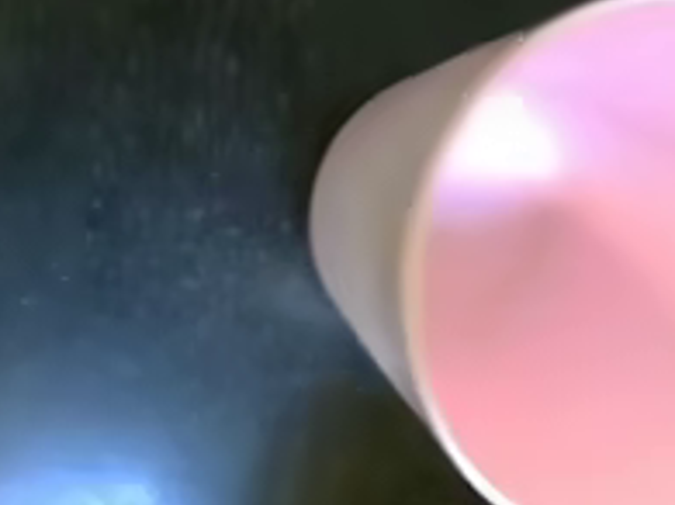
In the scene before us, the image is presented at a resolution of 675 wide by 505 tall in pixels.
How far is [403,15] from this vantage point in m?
0.225

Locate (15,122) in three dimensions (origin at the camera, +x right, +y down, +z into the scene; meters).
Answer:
(-0.059, -0.024, 0.202)

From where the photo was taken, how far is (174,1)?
210mm

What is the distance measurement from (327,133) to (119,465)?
0.077 metres

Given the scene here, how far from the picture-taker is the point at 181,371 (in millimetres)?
219

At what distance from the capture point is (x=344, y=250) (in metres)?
0.197

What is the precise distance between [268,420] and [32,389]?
0.156 feet

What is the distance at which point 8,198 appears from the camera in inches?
8.03

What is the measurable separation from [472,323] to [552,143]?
0.038m

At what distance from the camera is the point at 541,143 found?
218 millimetres

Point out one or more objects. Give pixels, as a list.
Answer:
- pale pink plastic cup (666, 278)

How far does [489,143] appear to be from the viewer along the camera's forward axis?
219 mm

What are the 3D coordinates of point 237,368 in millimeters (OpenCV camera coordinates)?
(-20, 23, 223)

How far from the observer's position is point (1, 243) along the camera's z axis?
0.671 feet
